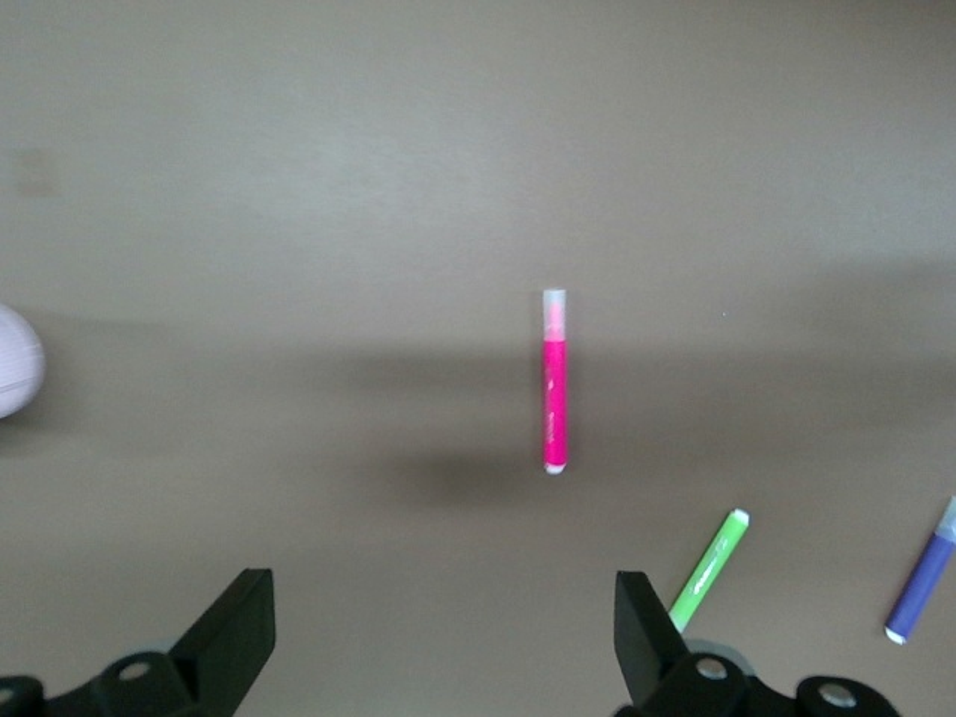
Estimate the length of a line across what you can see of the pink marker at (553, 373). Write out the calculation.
Physical size: about 13.3 cm
Edge pixels: (553, 289), (555, 474)
Size in pixels = sqrt((555 - 553)^2 + (474 - 289)^2) = 185 px
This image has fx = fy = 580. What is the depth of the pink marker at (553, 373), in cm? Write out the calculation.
Distance = focal length * physical size / size in pixels = 580 * 13.3 / 185 = 41.7 cm
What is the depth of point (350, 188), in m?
0.376
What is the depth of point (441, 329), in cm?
40.0
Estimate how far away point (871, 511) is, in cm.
46.8
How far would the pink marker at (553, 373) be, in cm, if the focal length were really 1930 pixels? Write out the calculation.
Distance = focal length * physical size / size in pixels = 1930 * 13.3 / 185 = 138.8 cm
